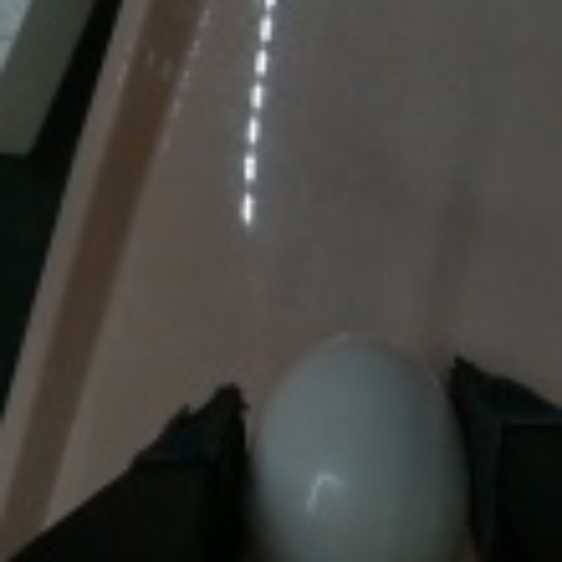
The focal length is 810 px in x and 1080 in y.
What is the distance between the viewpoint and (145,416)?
180 mm

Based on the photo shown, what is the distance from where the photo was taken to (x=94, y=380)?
0.605ft

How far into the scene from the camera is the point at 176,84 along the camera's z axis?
0.175 meters

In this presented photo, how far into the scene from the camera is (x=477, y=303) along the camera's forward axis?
15.2cm

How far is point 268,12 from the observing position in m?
0.168

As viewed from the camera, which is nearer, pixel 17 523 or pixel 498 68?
pixel 498 68

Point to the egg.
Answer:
(355, 528)

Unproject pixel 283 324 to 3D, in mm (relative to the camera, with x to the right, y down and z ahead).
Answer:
(1, 7, 167)

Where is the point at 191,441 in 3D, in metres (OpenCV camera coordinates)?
(-0.013, 0.018, 0.118)

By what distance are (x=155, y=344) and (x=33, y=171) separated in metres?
0.044

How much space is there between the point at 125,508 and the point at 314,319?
0.236 ft

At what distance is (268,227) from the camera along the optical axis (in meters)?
0.169

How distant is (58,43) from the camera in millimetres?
179

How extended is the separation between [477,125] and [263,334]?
5.4 cm

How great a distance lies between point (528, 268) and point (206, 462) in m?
0.071

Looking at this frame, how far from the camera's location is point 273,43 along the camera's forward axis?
6.60 inches
